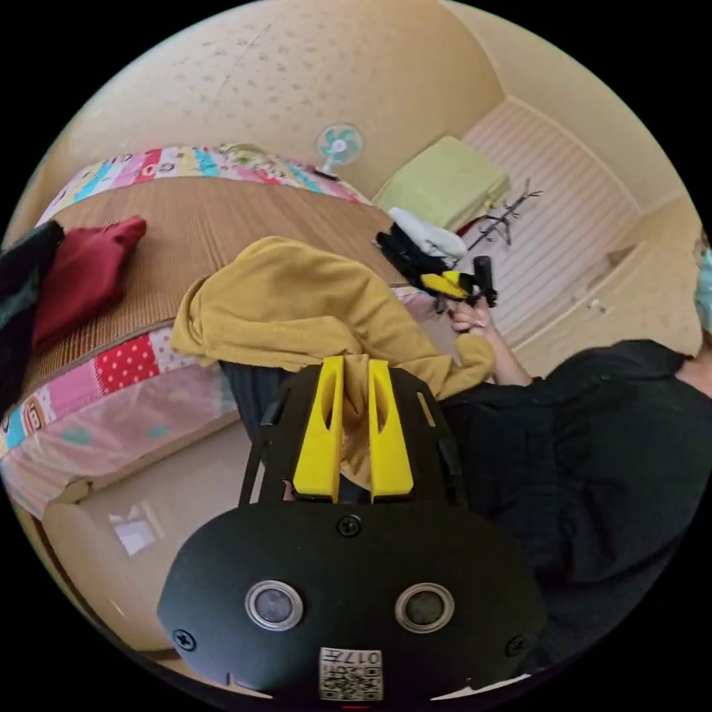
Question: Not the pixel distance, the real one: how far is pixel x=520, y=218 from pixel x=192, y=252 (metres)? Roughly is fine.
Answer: Roughly 2.85 m

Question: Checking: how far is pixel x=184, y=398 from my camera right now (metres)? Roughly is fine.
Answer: Roughly 0.34 m

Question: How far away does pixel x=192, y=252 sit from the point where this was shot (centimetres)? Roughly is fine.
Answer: Roughly 35 cm

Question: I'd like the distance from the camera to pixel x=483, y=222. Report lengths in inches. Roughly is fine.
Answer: Roughly 71 in

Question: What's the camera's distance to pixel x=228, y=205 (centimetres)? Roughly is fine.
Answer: Roughly 51 cm

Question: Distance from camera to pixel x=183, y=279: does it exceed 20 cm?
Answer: Yes

